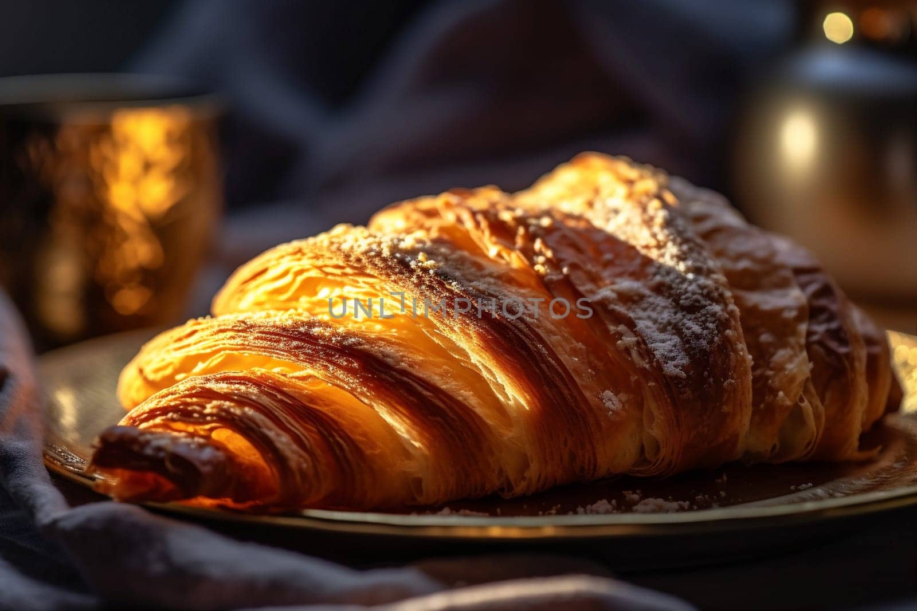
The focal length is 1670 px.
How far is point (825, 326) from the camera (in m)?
0.332
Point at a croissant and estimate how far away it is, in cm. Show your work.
Pixel: (502, 352)
Edge pixels: (123, 401), (860, 313)
Apparent size = sqrt((860 - 123)^2 + (401 - 313)^2) = 742 px
Real size ≈ 14.0 cm
Depth = focal length * real size / apparent size = 1670 * 14.0 / 742 = 31.5 cm
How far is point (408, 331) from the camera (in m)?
0.315
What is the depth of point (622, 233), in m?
0.336
